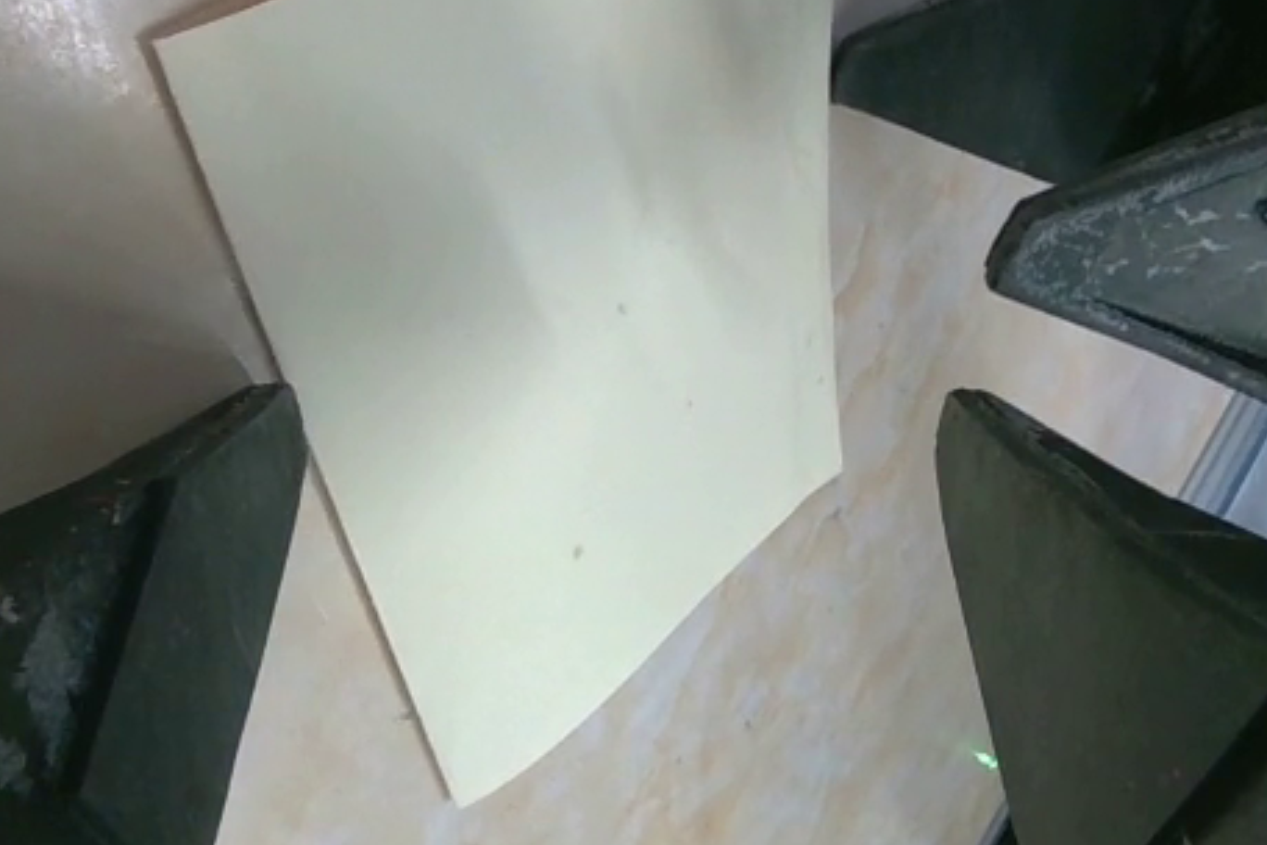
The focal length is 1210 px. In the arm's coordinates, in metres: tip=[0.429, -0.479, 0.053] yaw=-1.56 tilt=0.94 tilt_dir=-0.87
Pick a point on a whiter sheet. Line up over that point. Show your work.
Whiter sheet: pixel (509, 148)
Where the gripper would land: (434, 349)
Offset right in the image ≈ 0.014 m
Offset up in the image ≈ 0.027 m
Image right, in the arm's axes = (cos(yaw), sin(yaw)) = (cos(-1.56), sin(-1.56)) = (0.011, -1.000)
Image up, in the arm's axes = (-sin(yaw), cos(yaw)) = (1.000, 0.011)
Move = offset right * image right + offset up * image up = 0.014 * (0.011, -1.000) + 0.027 * (1.000, 0.011) = (0.027, -0.014) m
Goal = tip + move = (0.429, -0.479) + (0.027, -0.014) = (0.456, -0.493) m
Distance to move = sqrt(0.027^2 + (-0.014)^2) = 0.030 m
Already lined up (within 0.02 m)? 0.030 >= 0.02, so no
